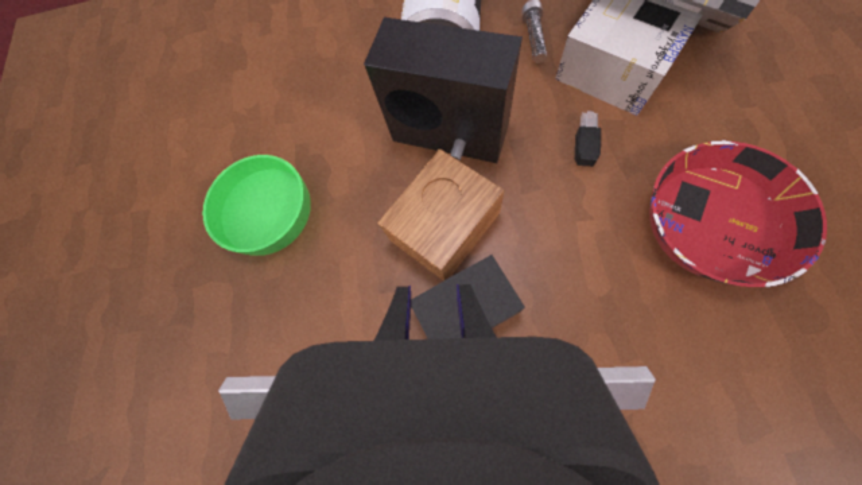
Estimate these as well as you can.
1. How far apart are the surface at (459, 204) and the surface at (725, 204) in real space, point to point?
about 198 millimetres
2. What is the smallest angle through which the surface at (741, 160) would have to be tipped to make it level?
about 70°
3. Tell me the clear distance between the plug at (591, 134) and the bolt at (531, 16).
about 63 millimetres
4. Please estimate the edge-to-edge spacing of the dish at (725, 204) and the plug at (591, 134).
about 43 millimetres
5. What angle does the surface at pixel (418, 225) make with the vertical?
about 90°
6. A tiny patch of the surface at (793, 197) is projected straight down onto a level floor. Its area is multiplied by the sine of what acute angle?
about 20°
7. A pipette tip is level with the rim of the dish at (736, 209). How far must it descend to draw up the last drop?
about 21 millimetres
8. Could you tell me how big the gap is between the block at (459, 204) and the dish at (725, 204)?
about 102 millimetres
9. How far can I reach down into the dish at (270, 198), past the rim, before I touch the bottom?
about 17 millimetres
